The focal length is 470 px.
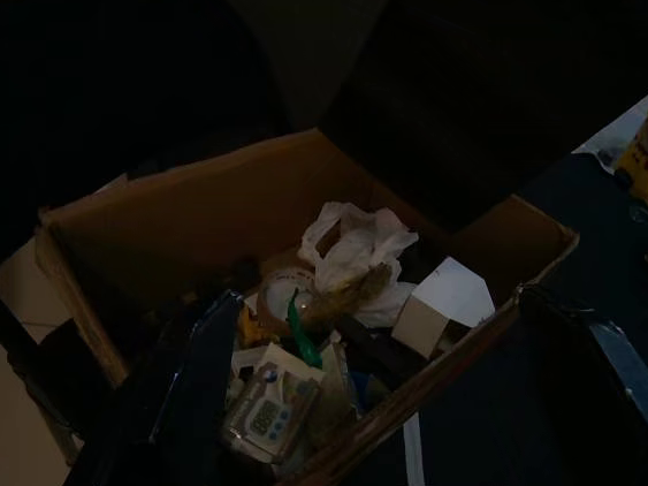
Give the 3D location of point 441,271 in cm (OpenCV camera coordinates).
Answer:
(14.1, 3.4, 55.4)

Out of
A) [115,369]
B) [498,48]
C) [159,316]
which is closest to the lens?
[498,48]

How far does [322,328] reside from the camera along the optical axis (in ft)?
1.636

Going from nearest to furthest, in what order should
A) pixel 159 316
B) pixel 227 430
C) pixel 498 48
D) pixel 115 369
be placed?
1. pixel 498 48
2. pixel 115 369
3. pixel 227 430
4. pixel 159 316

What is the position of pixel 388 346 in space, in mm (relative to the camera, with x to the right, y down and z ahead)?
(69, 110, 499)

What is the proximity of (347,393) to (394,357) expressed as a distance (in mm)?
63

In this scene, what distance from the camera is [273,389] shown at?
18.39 inches

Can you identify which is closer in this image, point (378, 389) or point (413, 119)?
point (413, 119)

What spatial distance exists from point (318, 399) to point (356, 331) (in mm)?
78

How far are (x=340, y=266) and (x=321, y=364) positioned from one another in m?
0.104

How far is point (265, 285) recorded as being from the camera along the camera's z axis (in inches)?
21.86

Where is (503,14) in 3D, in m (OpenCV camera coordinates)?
(0.099, -0.126, 0.252)

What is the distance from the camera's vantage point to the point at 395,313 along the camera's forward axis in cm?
52.6

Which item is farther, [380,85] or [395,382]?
[395,382]

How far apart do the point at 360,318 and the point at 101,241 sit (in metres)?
0.282

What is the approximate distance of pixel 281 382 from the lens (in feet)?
1.548

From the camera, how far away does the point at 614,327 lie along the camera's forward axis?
0.078 m

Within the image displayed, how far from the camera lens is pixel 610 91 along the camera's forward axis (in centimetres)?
24.5

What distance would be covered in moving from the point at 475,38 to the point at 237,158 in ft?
1.102

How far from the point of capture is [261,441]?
1.431 ft

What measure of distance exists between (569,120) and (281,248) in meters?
0.472

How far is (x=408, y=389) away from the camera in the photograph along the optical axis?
1.268ft

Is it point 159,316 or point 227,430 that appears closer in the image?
point 227,430
